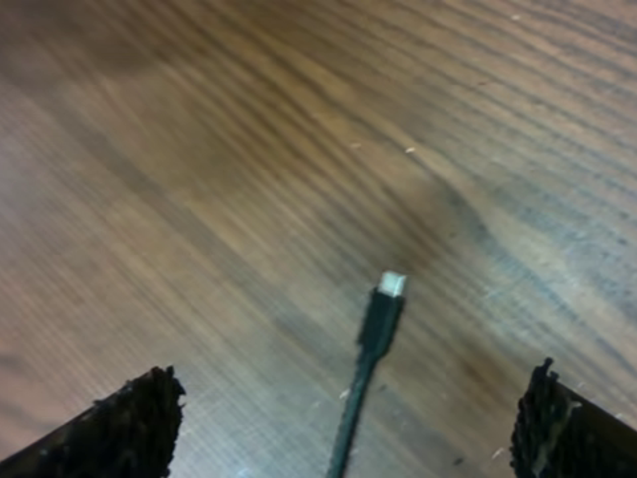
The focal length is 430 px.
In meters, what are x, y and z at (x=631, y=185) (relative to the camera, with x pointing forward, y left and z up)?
(0.133, -0.103, 0.018)

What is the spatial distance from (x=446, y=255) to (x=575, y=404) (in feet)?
0.257

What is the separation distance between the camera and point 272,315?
16.1cm

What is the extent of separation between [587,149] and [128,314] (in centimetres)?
18.0

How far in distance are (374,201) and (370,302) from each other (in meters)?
0.036

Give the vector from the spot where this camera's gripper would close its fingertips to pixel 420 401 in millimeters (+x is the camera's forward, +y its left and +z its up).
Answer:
(51, -27, -22)

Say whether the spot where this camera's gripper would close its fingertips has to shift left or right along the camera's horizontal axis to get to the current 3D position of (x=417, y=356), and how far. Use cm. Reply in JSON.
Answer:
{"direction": "right", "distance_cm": 2.6}

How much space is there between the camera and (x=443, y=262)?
0.481 ft

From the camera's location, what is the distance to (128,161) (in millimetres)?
181

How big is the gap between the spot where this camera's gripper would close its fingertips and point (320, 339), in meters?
0.062

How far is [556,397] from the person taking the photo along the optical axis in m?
0.077

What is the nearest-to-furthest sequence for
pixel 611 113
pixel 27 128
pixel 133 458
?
pixel 133 458
pixel 611 113
pixel 27 128

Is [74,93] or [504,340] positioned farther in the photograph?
[74,93]

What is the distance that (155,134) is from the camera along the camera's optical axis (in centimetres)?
17.8

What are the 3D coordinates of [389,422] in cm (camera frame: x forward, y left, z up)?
(14.8, -2.5, -6.4)

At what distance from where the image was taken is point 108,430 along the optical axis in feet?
0.231

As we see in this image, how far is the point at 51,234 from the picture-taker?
188mm

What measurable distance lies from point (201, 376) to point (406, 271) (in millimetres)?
87

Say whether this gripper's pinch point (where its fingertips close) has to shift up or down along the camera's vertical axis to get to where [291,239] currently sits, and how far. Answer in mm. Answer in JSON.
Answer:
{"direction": "up", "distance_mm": 34}

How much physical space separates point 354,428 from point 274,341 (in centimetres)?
4.2

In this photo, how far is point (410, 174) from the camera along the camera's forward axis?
15.1 centimetres

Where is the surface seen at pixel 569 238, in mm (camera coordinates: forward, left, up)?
(136, -84, 0)

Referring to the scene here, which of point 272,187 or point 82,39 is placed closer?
point 272,187

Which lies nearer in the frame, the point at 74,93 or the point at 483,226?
the point at 483,226

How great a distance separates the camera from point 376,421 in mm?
149

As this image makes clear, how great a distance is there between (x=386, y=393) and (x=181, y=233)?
0.098 metres

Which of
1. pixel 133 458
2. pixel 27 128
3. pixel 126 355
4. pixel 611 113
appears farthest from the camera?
pixel 27 128
